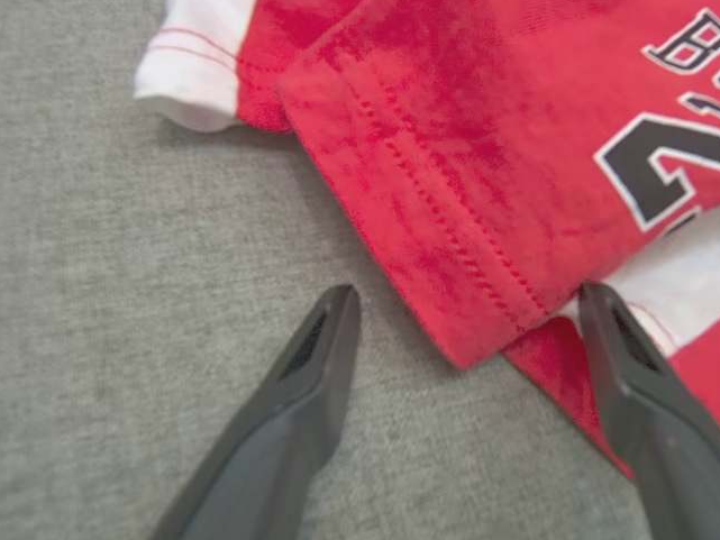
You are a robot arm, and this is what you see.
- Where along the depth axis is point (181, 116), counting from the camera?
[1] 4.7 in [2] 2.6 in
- 1
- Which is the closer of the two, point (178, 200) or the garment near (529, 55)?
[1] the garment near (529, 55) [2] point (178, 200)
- 1
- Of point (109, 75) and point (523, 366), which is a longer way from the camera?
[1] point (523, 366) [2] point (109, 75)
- 2
